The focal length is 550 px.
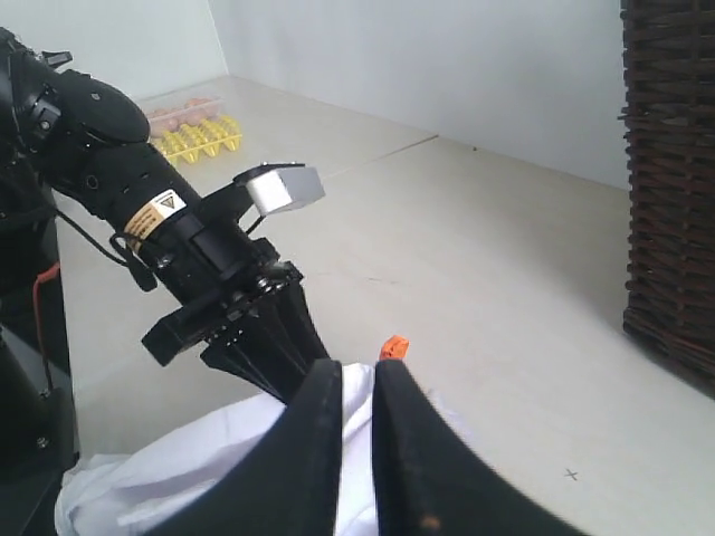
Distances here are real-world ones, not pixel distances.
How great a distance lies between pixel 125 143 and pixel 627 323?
0.427m

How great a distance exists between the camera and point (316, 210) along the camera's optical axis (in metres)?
0.838

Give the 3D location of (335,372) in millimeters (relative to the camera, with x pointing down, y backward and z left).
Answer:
(24, -107, 4)

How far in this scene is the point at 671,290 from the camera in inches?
16.42

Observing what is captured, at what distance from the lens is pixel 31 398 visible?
49.7cm

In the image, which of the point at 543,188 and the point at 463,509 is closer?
the point at 463,509

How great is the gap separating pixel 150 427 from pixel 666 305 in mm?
447

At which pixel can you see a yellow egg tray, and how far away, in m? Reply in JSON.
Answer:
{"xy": [202, 134], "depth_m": 1.227}

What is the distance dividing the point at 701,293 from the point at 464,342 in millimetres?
200

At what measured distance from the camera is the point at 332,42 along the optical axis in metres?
1.180

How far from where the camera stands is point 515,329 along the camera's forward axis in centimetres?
52.8

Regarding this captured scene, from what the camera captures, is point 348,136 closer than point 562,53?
No

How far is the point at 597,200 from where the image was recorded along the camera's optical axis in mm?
718

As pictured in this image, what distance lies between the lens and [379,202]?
0.827 meters

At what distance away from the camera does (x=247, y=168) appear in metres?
1.057

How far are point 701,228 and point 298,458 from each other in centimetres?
38.1

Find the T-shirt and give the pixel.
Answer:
(169, 481)

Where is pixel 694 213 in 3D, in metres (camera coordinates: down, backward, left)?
(-0.022, -0.372, -0.226)

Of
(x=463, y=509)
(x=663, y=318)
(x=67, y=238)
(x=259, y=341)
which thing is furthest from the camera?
(x=67, y=238)
